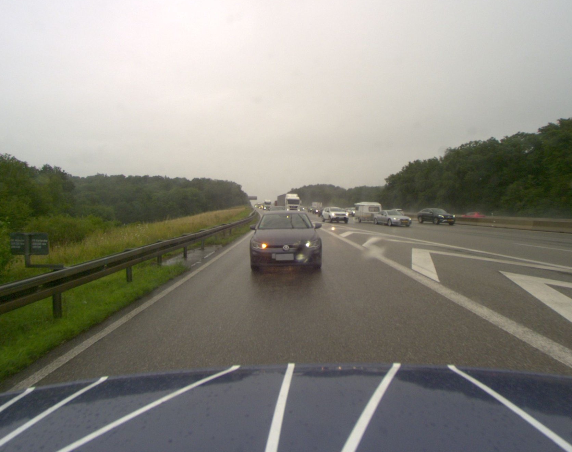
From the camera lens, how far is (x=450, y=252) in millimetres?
10862

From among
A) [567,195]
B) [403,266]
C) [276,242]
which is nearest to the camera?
[276,242]

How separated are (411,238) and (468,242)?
2665mm

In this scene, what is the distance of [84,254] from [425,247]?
12378 millimetres

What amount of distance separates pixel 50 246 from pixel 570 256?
25.8m

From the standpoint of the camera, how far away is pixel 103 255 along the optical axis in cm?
1120

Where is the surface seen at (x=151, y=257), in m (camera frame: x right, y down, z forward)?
(-2.93, 0.69, 6.99)

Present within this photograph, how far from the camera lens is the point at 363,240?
14.9m

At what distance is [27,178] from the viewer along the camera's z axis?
4698cm

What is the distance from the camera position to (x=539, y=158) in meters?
77.5

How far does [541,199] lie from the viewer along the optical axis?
216 feet

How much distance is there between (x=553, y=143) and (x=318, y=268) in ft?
278

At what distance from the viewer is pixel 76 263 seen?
9.93 meters

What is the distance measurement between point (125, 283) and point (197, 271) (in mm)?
2220

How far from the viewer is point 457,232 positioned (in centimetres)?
2086

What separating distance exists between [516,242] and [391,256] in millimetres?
8757

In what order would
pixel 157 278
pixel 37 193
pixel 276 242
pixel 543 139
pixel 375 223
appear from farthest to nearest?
1. pixel 543 139
2. pixel 37 193
3. pixel 375 223
4. pixel 157 278
5. pixel 276 242

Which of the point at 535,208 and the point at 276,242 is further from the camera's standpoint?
the point at 535,208

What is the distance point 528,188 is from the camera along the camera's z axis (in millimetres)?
68405

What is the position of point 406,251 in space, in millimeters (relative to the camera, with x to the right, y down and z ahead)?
(4295, 885, 11043)

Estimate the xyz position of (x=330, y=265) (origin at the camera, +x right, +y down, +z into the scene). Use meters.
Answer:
(1.26, 1.08, 8.68)

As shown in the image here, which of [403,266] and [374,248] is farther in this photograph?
[374,248]
